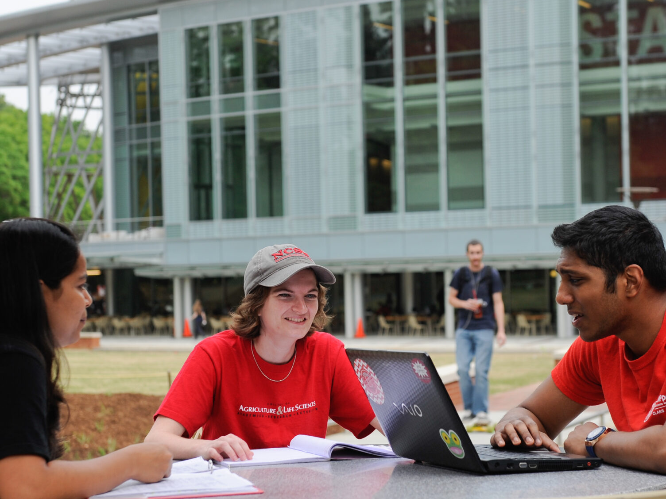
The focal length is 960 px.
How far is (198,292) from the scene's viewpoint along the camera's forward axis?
36365 mm

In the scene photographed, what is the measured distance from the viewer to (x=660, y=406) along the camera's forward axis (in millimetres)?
2761

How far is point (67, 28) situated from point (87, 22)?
97cm

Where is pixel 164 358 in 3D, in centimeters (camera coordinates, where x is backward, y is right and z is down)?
(-2336, -412, 267)

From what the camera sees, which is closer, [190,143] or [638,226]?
[638,226]

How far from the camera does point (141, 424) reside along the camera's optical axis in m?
10.2

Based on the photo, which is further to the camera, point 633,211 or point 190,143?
point 190,143

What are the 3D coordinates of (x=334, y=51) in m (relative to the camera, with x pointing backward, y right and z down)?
(-32.71, 0.07, -6.76)

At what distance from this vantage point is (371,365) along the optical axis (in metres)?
2.74

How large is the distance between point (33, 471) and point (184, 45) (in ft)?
114

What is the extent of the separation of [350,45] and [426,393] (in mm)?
30911

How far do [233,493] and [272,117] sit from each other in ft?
105

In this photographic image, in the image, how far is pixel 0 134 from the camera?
69602 millimetres

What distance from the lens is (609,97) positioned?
29.4 m

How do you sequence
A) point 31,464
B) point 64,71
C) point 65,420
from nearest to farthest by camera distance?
point 31,464 → point 65,420 → point 64,71

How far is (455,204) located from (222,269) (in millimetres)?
8865

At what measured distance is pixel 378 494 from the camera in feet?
7.58

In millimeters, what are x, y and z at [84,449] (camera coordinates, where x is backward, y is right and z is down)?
(-8870, -2298, 1852)

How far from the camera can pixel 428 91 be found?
3165 centimetres

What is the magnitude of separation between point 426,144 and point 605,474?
29.6 meters

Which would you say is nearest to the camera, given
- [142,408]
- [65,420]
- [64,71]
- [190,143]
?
[65,420]

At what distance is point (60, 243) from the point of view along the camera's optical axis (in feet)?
8.04

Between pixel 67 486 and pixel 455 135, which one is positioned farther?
pixel 455 135
